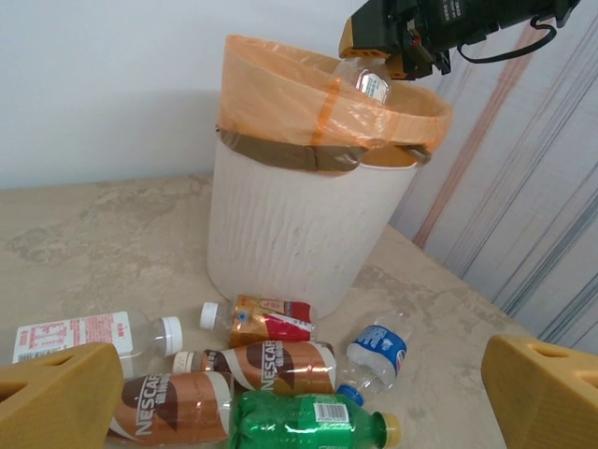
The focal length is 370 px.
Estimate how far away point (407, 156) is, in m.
0.370
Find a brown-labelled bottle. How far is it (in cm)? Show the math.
Pixel: (290, 369)
Edges: (174, 364), (335, 369)
Size in the image = sqrt((335 - 174)**2 + (369 - 364)**2) = 161 px
Real size ~ 16.2 cm
Depth = focal length * real size / size in the image = 370 * 16.2 / 161 = 37.2 cm
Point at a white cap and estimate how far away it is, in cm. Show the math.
Pixel: (173, 331)
Edges: (170, 316), (174, 352)
Size in the image = sqrt((174 - 170)**2 + (352 - 316)**2) = 36 px
Real size ~ 3.7 cm
Depth = focal length * real size / size in the image = 370 * 3.7 / 36 = 38.0 cm
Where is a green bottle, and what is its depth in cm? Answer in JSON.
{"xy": [306, 421], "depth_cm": 31.6}
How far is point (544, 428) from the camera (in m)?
0.070
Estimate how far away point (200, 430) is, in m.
0.298
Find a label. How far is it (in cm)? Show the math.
Pixel: (377, 339)
Edges: (364, 332), (403, 359)
Size in the image = sqrt((403 - 364)**2 + (359 - 332)**2) = 47 px
Real size ~ 5.5 cm
Depth = focal length * real size / size in the image = 370 * 5.5 / 47 = 43.3 cm
